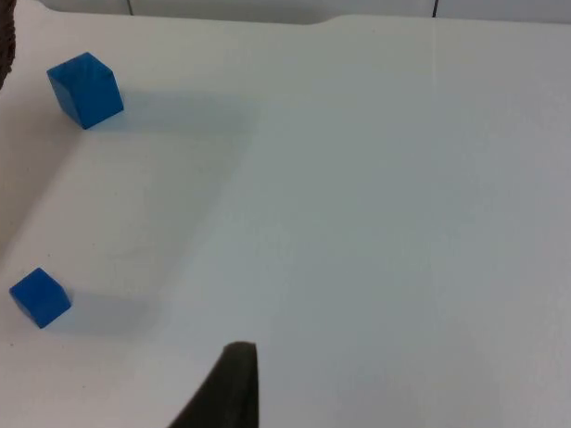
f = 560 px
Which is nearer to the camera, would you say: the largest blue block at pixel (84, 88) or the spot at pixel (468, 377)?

the spot at pixel (468, 377)

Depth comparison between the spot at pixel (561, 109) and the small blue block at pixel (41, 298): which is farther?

the spot at pixel (561, 109)

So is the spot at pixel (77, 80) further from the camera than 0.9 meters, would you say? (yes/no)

no

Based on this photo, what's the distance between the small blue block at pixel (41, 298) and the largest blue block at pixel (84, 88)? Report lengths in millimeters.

240 millimeters

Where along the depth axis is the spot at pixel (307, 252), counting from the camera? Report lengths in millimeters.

490 millimeters

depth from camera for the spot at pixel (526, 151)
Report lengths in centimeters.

57.5 centimeters

